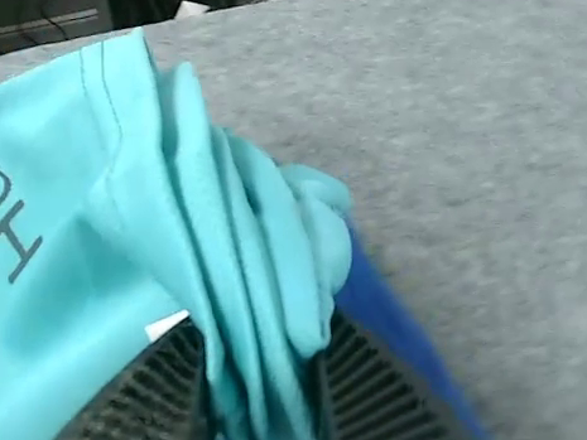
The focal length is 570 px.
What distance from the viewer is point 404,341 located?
265 mm

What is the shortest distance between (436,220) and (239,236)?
21.8 centimetres

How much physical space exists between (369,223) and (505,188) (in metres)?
0.09

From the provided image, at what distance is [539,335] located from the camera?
284 millimetres

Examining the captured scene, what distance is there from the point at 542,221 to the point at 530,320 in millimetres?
62

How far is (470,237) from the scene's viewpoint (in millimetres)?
312

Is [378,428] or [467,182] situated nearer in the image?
[378,428]

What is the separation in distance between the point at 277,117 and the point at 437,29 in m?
0.14

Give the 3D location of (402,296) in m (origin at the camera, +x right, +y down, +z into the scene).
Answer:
(0.056, 0.040, 0.293)

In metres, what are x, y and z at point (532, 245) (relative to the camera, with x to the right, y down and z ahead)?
(0.131, 0.014, 0.311)

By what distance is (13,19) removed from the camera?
1.23 meters

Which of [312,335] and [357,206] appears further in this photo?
[357,206]

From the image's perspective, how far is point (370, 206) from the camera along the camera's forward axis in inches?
12.65

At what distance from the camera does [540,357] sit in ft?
0.91

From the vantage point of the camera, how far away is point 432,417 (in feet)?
0.30

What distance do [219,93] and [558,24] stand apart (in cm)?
24.3

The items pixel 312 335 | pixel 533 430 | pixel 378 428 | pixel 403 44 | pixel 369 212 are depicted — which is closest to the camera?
pixel 378 428

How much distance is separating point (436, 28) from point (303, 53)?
0.314ft

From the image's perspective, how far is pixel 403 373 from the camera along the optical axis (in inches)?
4.05

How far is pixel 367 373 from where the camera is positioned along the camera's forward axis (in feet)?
0.34

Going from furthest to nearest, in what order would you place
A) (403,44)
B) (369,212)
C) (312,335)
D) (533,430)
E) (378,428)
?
(403,44)
(369,212)
(533,430)
(312,335)
(378,428)

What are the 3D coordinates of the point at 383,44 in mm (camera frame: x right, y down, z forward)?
(61, -119, 389)

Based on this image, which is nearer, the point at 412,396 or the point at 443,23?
the point at 412,396
